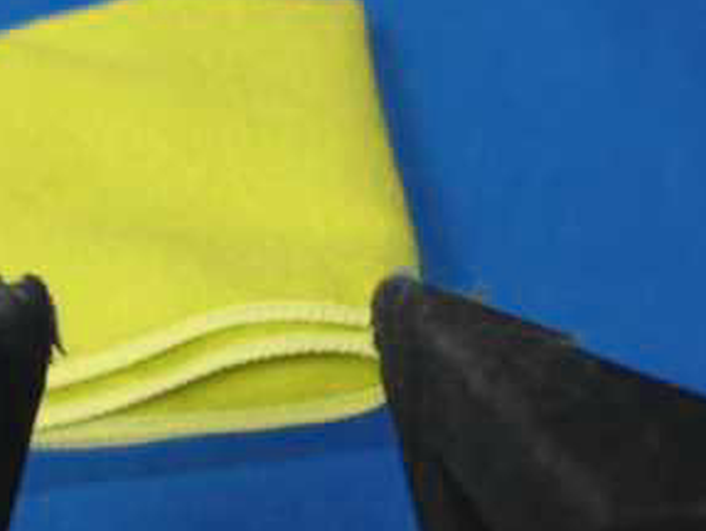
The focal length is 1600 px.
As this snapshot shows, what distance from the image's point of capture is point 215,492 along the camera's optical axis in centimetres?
36.2

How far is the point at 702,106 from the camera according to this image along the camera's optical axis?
452mm

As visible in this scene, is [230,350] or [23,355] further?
[230,350]

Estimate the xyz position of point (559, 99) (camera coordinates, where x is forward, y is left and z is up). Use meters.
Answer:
(0.454, -0.058, 0.047)

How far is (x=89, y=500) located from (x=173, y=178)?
0.094 meters

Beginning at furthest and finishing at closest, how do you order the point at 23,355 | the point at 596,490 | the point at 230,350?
the point at 230,350 → the point at 23,355 → the point at 596,490

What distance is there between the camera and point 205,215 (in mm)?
404

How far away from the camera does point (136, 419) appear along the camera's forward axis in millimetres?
366

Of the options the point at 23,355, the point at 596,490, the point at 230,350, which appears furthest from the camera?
the point at 230,350

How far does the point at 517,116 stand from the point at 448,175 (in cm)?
3.1

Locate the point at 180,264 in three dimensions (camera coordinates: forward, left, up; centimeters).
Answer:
(38.6, 4.2, 0.0)

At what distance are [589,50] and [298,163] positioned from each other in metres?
0.104

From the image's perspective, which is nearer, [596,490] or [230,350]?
[596,490]

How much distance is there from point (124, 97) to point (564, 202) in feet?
0.401

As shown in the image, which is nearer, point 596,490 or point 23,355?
point 596,490

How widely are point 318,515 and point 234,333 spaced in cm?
4.5

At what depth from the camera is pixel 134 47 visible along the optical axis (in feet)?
1.471

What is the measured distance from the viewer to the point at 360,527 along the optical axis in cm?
35.5

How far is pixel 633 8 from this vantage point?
18.98 inches

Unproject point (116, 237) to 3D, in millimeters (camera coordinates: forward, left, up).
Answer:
(398, 59, 7)

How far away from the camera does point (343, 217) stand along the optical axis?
40.2 cm

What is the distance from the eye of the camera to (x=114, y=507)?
1.181 feet

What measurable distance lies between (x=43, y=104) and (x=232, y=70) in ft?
0.174
